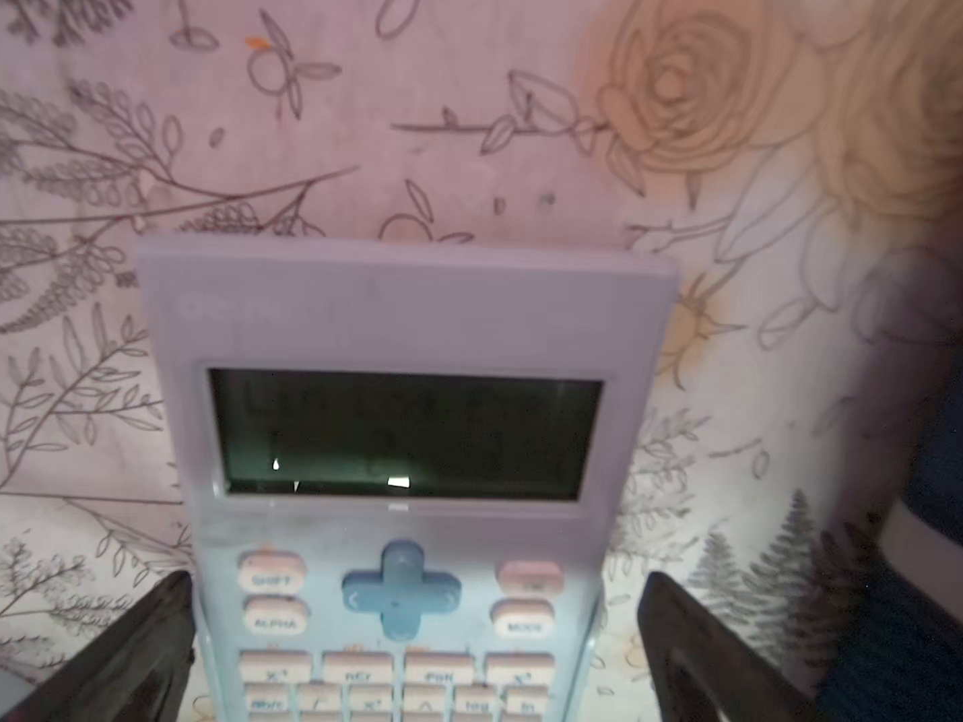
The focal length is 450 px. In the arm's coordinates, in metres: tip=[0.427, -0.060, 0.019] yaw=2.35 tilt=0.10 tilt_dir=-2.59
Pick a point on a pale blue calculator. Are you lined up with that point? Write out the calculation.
Pale blue calculator: at (401, 438)
Going straight down, the gripper lands at: (417, 598)
Offset right in the picture ≈ -0.003 m
Offset up in the picture ≈ 0.041 m
Picture right, in the arm's axes = (cos(yaw), sin(yaw)) = (cos(2.35), sin(2.35)) = (-0.703, 0.711)
Picture up, in the arm's axes = (-sin(yaw), cos(yaw)) = (-0.711, -0.703)
Move = offset right × picture right + offset up × picture up = -0.003 × (-0.703, 0.711) + 0.041 × (-0.711, -0.703) = (-0.027, -0.031) m
Goal = tip + move = (0.427, -0.060) + (-0.027, -0.031) = (0.400, -0.091) m
Distance to move = √((-0.027)² + (-0.031)²) = 0.041 m
Lined up (within 0.02 m)? 0.041 ≥ 0.02, so no
